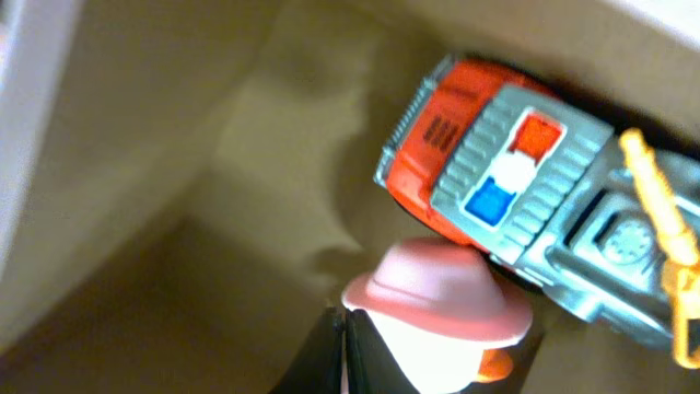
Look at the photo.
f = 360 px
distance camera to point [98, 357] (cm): 16.7
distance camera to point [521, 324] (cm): 11.6
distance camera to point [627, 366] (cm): 12.0
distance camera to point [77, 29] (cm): 8.5
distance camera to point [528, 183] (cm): 9.0
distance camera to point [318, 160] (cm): 17.2
